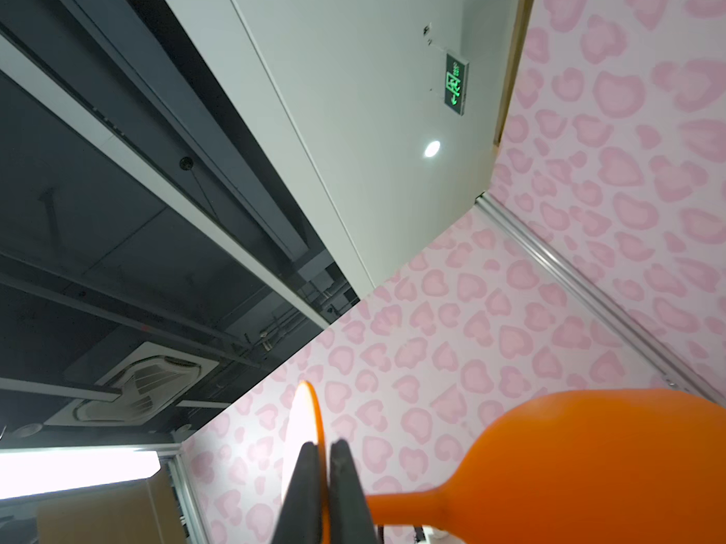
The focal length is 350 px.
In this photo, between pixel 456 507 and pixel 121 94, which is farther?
pixel 121 94

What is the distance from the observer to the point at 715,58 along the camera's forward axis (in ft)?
1.41

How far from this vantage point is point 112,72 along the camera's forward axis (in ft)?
5.73

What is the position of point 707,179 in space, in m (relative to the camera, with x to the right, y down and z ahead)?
(0.445, -0.116, 0.514)

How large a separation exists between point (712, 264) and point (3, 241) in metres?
3.10

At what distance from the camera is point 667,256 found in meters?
0.64

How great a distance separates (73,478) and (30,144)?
2.07 meters

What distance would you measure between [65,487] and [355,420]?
0.58 m

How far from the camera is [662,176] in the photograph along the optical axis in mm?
561

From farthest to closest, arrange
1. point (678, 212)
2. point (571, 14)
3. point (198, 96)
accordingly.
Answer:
point (198, 96)
point (678, 212)
point (571, 14)

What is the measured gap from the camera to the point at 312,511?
2.74 inches

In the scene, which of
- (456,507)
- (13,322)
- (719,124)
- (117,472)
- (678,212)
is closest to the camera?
(456,507)

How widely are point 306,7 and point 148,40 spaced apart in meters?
0.78

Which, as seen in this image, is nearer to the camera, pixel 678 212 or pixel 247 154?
pixel 678 212

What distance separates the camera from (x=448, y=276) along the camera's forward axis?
0.94 m

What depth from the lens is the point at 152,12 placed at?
1463mm

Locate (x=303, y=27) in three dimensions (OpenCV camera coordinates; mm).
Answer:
(-268, -1003, 1476)

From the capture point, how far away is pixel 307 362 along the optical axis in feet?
3.05

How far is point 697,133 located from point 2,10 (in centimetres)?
239.8

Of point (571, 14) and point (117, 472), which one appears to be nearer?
point (571, 14)

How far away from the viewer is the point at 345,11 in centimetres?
154.7

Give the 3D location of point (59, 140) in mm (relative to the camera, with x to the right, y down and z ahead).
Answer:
(-1778, -722, 1817)

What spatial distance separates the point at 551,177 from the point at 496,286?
10.52 inches
